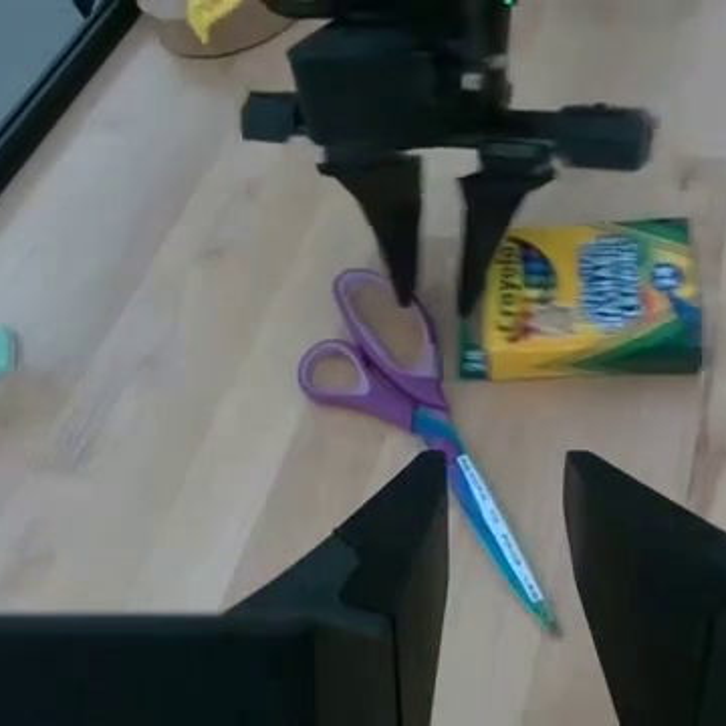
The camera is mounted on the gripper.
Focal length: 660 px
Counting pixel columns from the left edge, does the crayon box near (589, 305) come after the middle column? yes
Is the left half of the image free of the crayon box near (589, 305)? yes
